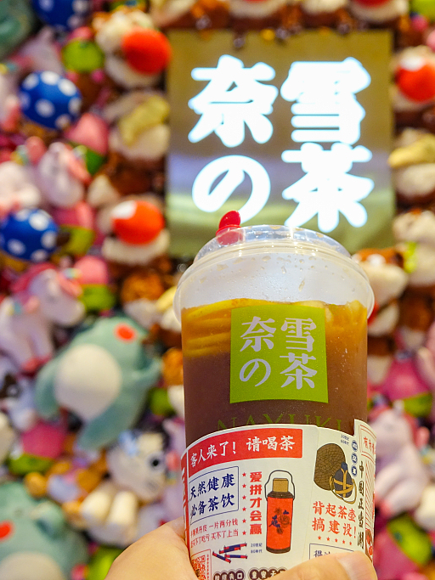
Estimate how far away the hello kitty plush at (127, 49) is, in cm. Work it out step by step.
Opposite edges: (132, 9), (132, 88)
True size ≈ 16.2 cm
Apparent size = 88 - 9 = 79 px
Focal length ≈ 700 px
Distance from the camera = focal length * true size / apparent size = 700 * 16.2 / 79 = 143.5 cm
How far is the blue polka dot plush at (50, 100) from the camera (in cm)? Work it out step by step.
Opposite edges: (19, 100), (81, 100)
True size ≈ 12.3 cm
Apparent size = 81 - 19 = 62 px
Distance from the camera = focal length * true size / apparent size = 700 * 12.3 / 62 = 138.9 cm
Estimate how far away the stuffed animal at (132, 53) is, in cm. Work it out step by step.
Opposite edges: (131, 9), (131, 88)
True size ≈ 16.3 cm
Apparent size = 88 - 9 = 79 px
Distance from the camera = focal length * true size / apparent size = 700 * 16.3 / 79 = 144.4 cm
